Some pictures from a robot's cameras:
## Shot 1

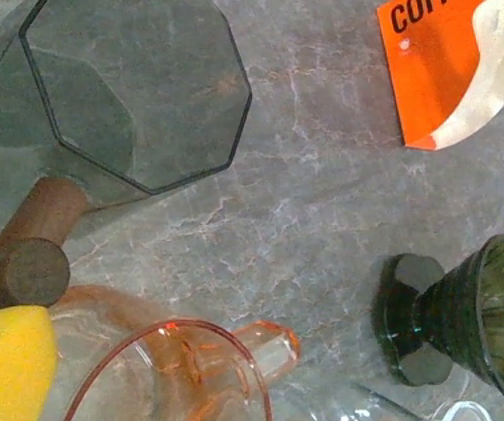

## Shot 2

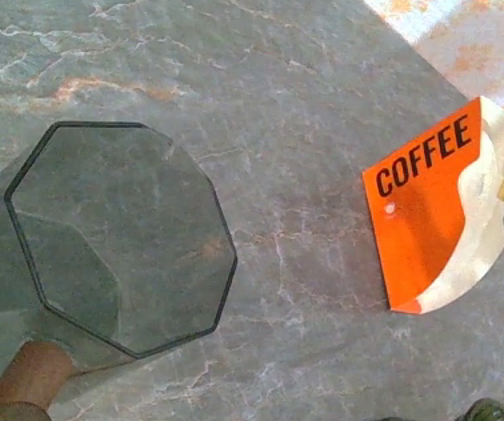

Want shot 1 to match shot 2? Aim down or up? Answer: up
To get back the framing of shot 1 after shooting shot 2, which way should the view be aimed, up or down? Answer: down
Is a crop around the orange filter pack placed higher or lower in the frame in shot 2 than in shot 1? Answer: lower
